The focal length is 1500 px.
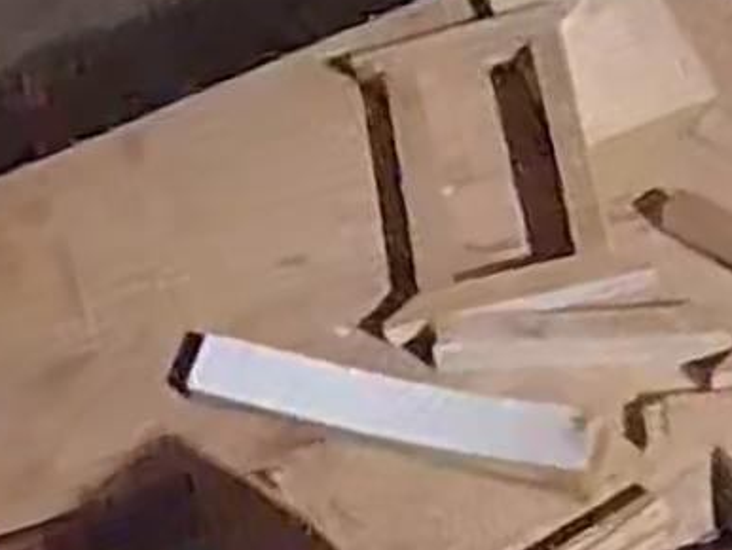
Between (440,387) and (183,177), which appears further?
(183,177)

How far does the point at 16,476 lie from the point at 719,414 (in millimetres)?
342

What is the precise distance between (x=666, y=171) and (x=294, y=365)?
223 mm

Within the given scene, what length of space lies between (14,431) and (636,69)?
0.38 m

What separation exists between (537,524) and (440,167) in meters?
0.20

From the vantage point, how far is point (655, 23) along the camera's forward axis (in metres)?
0.82

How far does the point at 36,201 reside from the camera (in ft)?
2.64

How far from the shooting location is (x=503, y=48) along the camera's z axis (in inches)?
32.52

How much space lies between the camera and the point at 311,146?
831 mm

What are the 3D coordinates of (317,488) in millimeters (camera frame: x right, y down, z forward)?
(-23, 103, 743)

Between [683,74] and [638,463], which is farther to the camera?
[683,74]

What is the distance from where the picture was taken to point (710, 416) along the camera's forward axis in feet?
2.40

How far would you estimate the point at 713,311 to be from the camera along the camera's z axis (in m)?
0.75

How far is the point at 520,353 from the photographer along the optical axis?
0.75m

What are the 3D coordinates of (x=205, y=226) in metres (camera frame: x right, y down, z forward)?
(-0.085, -0.026, 0.804)

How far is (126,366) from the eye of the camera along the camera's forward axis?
766 millimetres

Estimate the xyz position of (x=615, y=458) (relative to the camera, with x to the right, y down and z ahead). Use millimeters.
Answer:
(121, 89, 731)

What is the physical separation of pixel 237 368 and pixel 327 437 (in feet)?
0.19

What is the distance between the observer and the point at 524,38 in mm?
824

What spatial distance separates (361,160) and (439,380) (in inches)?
5.47
